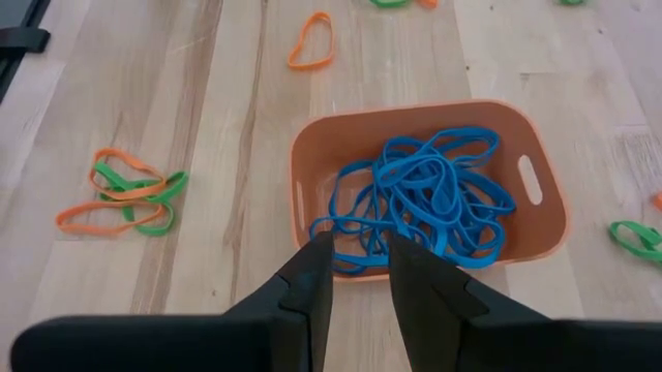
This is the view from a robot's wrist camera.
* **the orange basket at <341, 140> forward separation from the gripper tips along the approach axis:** 13.5 cm
